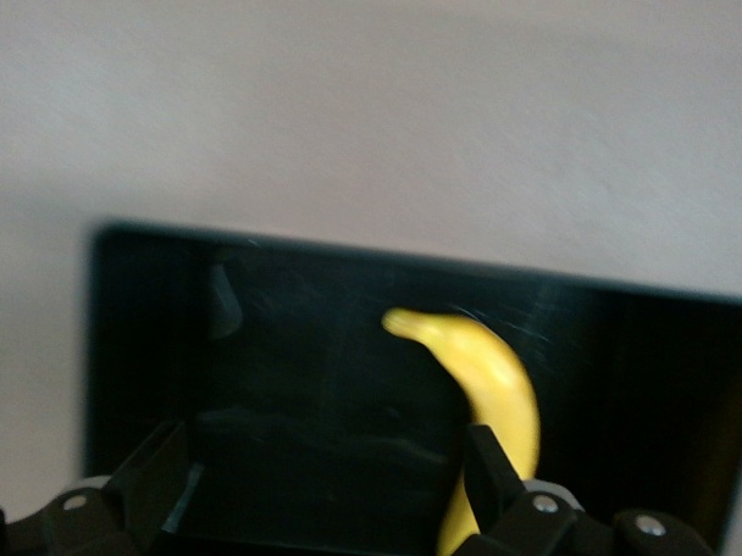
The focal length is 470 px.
**Question:** If the banana at 486,377 were pushed a little toward the left edge of the frame, would it get farther from the centre?
**Answer:** no

**Question:** Suppose the planner flips the frame vertically. Which side, right or left, holds the box at 145,340?
**Answer:** left

**Question:** Taking min over x of the image's centre point and the banana at 486,377, which would be picked, the object or the centre?
**Answer:** the centre

**Question:** Suppose the image were accidentally flipped left-to-right. On which side of centre would the box at 145,340 then be, right or left?
**Answer:** right

